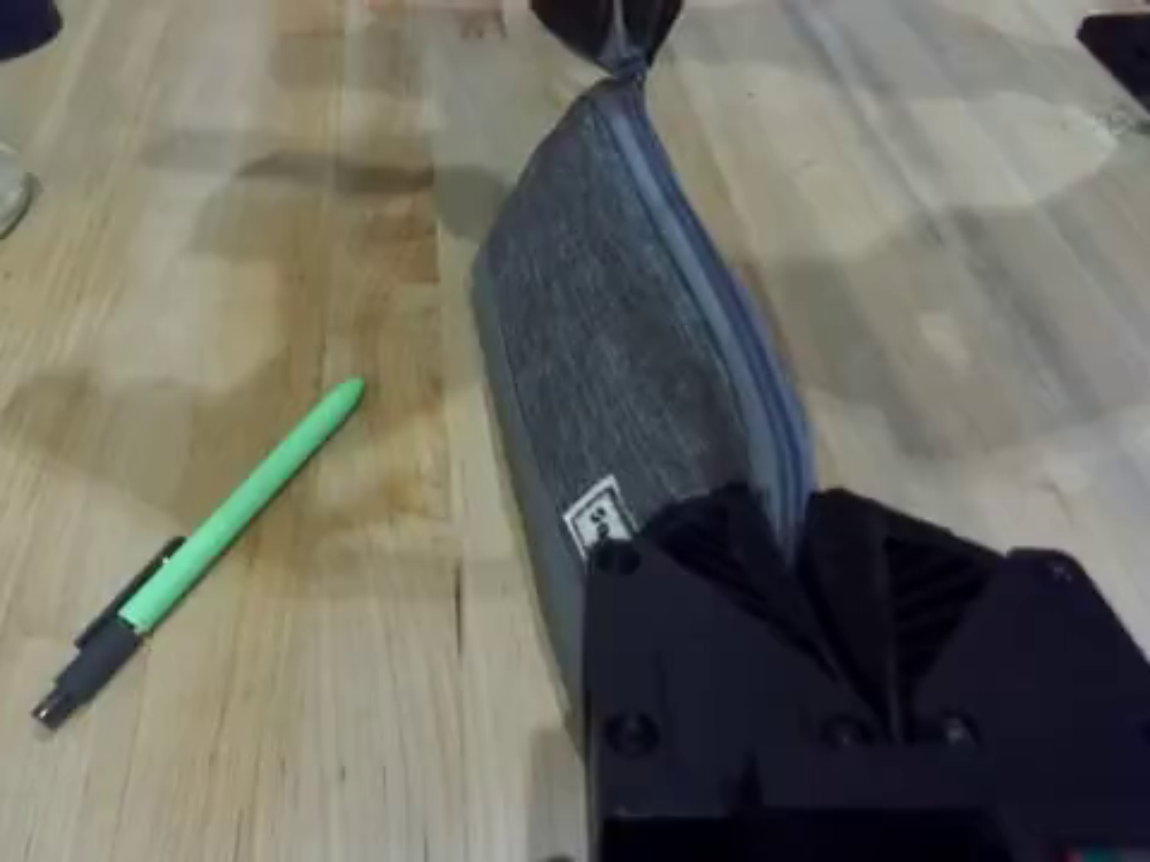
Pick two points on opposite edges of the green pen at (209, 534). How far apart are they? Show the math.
Actual size ≈ 14.4 cm
Opposite edges: (36, 719), (356, 379)
Apparent size = √((356 − 36)² + (719 − 379)²) = 467 px
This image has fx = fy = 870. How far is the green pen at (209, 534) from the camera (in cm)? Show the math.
Depth = focal length × actual size / apparent size = 870 × 14.4 / 467 = 26.8 cm
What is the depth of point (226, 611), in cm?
26.9
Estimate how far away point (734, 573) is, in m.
0.136
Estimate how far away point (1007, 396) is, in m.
0.335
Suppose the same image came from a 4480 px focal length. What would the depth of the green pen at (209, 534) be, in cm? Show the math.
Depth = focal length × actual size / apparent size = 4480 × 14.4 / 467 = 138.1 cm
